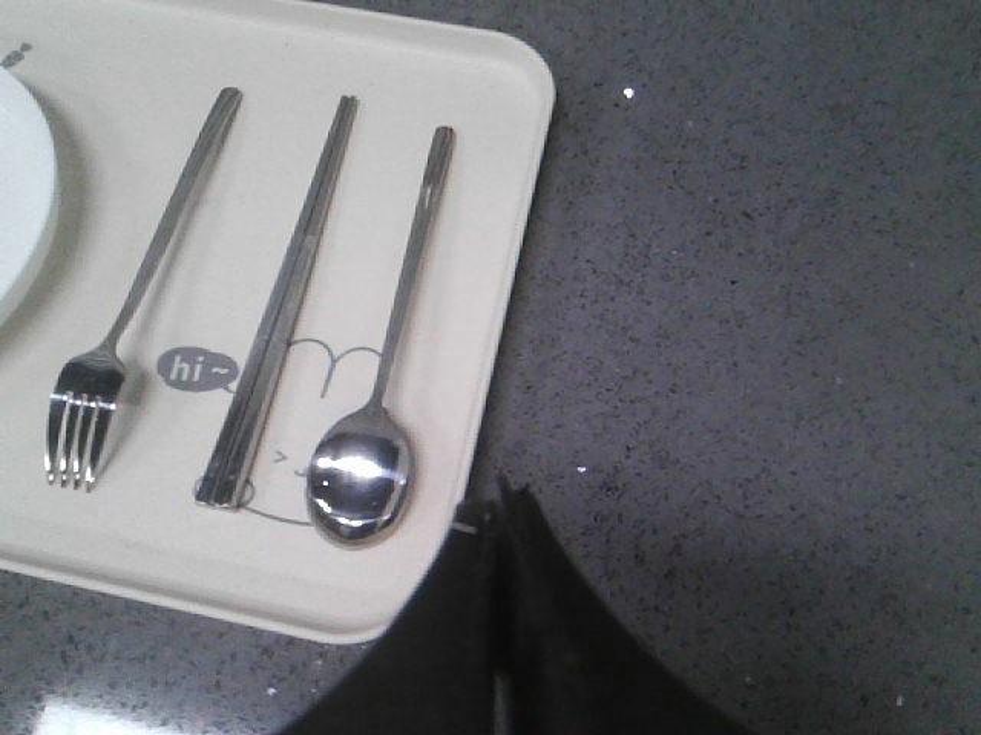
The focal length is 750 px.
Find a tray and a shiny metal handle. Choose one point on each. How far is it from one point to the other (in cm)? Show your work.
Tray: pixel (124, 75), depth: about 35.2 cm
Shiny metal handle: pixel (226, 475), depth: about 27.6 cm
Gap in the image plane: about 18.7 cm
Depth gap = 35.2 - 27.6 = 7.6 cm
Straight-line distance = sqrt(gap in the image plane^2 + depth gap^2) = sqrt(18.7^2 + 7.6^2) = 20.2 cm
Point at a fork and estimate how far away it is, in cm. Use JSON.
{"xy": [89, 382], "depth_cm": 27.7}
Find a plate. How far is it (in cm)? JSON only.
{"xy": [28, 182], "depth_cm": 31.3}
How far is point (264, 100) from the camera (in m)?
0.35
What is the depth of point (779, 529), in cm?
27.2
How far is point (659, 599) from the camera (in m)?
0.26
